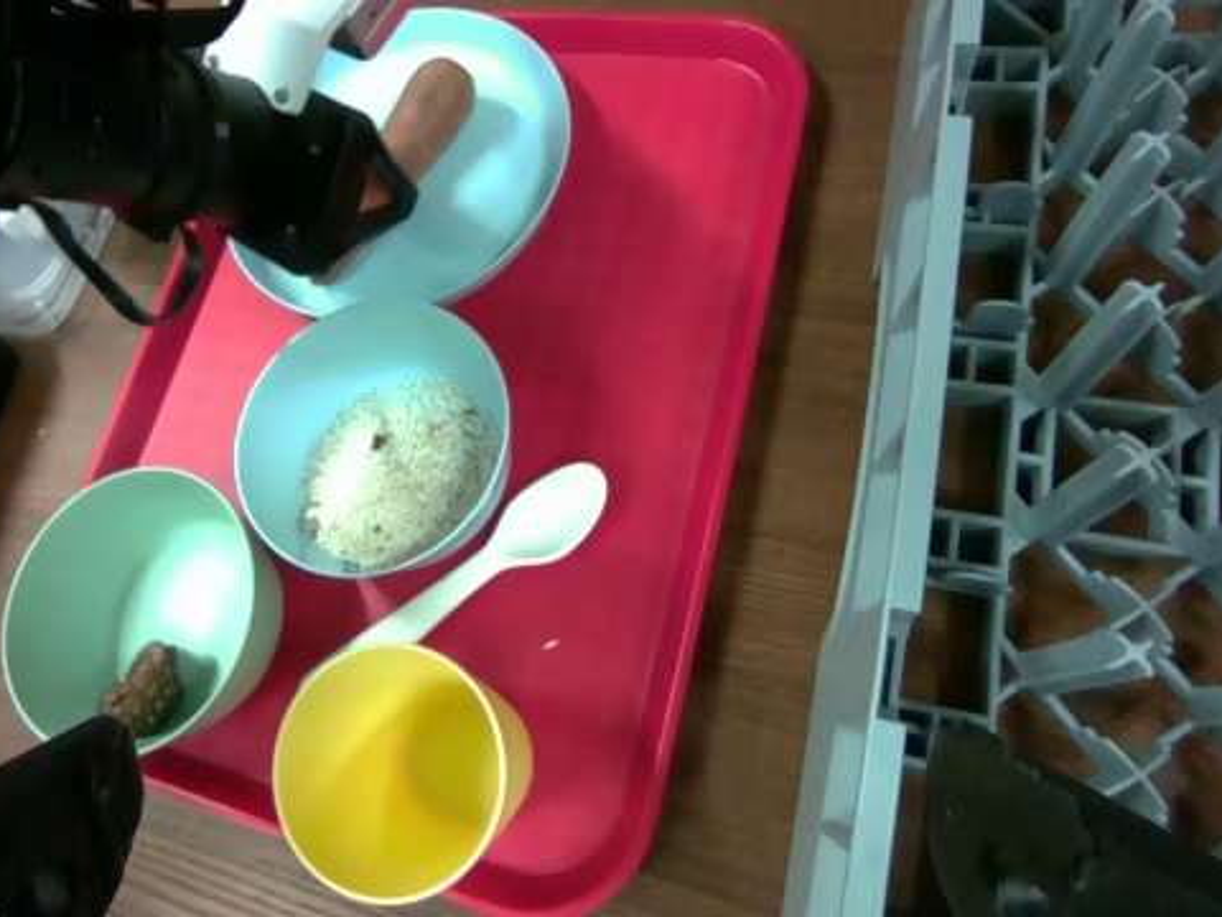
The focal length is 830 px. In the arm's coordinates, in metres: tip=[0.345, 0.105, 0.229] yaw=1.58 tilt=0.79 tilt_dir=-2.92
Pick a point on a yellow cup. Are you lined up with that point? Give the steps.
Yellow cup: at (393, 770)
Spot straight below the gripper: (659, 753)
Offset right in the picture ≈ -0.102 m
Offset up in the picture ≈ -0.007 m
Picture right, in the arm's axes = (cos(yaw), sin(yaw)) = (cos(1.58), sin(1.58)) = (-0.009, 1.000)
Picture up, in the arm's axes = (-sin(yaw), cos(yaw)) = (-1.000, -0.009)
Move = offset right × picture right + offset up × picture up = -0.102 × (-0.009, 1.000) + (-0.007) × (-1.000, -0.009) = (0.008, -0.102) m
Target = tip + move = (0.345, 0.105) + (0.008, -0.102) = (0.353, 0.003) m
Length of the move = √(0.008² + (-0.102)²) = 0.102 m
Lined up (within 0.02 m)? 0.102 ≥ 0.02, so no
